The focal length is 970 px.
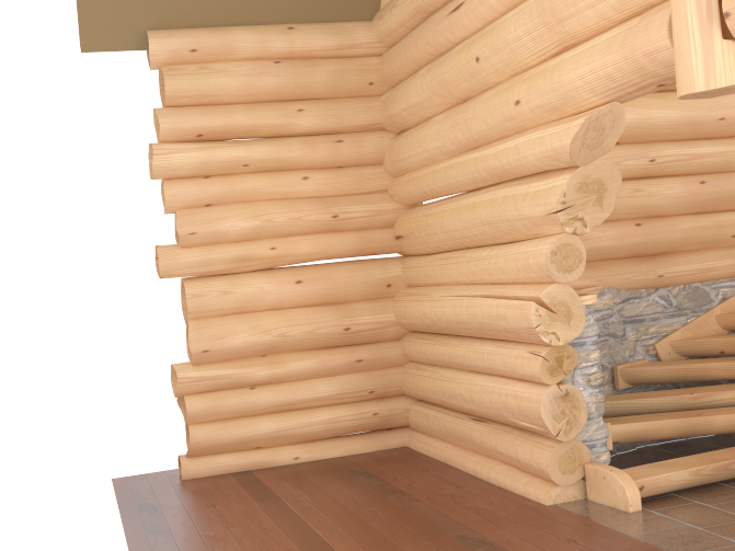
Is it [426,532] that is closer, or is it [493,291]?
[426,532]

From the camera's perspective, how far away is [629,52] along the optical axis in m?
5.67

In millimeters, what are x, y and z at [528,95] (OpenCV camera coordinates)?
(1129, -1260, 6894)

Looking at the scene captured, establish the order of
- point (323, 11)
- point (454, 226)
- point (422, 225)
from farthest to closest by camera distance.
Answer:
1. point (323, 11)
2. point (422, 225)
3. point (454, 226)

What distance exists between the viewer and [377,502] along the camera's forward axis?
7762mm

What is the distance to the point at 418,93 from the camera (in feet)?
29.1

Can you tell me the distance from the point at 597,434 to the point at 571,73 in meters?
2.71

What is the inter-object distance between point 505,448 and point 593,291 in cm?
168

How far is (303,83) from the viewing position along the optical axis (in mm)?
9732

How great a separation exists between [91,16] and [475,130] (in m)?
3.93

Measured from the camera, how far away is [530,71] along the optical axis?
6974mm

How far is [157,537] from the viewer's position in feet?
24.0

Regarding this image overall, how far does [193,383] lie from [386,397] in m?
2.02

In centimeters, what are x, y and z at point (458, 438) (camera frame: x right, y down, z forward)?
(83, 149, 884)

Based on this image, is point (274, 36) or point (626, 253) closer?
point (626, 253)

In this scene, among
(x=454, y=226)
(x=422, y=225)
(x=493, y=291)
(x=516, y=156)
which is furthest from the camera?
(x=422, y=225)

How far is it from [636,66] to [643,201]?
3.29 meters

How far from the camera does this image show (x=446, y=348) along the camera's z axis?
888 cm

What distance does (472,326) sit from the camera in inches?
321

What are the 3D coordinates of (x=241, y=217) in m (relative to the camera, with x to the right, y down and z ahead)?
(-1.24, -0.57, 9.56)

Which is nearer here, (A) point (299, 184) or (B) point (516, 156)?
(B) point (516, 156)

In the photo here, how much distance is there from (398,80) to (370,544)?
4.99 metres

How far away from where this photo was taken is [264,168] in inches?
380
